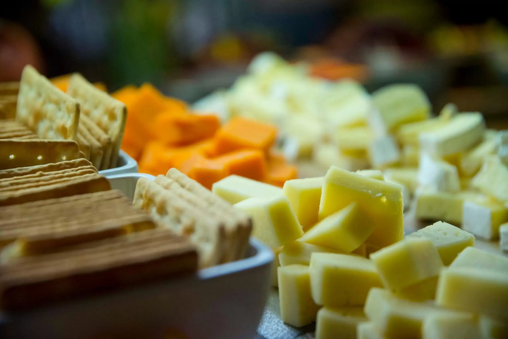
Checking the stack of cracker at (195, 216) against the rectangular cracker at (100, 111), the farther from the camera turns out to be the rectangular cracker.
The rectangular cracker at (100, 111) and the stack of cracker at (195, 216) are 0.164 metres apart.
